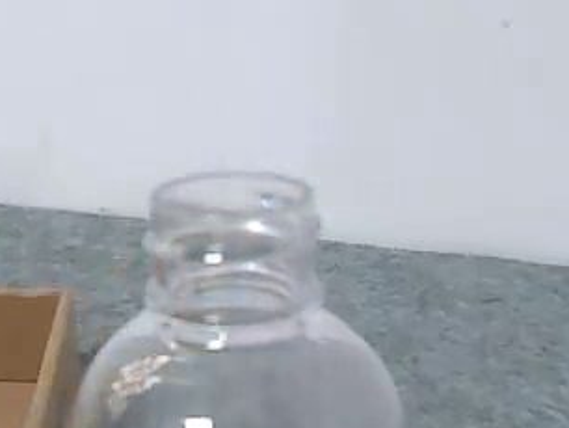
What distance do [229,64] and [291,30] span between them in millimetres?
37

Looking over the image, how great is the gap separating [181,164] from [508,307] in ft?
0.654

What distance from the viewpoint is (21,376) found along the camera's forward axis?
37.1 cm

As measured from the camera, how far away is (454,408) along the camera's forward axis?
1.259ft

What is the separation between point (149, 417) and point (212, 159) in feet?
1.270

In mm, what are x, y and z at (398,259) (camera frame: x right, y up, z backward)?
(66, -26, -487)

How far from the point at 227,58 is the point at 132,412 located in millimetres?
368

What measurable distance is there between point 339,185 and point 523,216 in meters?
0.105

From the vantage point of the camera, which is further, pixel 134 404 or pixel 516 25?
pixel 516 25

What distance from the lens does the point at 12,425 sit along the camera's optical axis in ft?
1.146

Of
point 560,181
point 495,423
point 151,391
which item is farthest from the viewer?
point 560,181

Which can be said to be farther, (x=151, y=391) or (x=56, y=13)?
(x=56, y=13)

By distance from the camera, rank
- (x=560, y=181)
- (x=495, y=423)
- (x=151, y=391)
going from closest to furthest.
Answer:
(x=151, y=391), (x=495, y=423), (x=560, y=181)

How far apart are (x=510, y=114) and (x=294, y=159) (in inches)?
4.61

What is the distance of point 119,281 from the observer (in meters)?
0.447

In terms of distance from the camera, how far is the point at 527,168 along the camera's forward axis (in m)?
0.472

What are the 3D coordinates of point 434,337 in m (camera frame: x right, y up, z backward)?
(0.076, -0.063, -0.427)

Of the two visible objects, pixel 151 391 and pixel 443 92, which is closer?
pixel 151 391

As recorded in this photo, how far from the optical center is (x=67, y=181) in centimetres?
50.0

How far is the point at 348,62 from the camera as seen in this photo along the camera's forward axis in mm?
453

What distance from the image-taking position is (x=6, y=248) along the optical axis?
46.7 cm

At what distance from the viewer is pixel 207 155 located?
1.592ft

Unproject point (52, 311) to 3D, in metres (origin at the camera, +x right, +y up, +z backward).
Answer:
(-0.099, -0.042, -0.353)
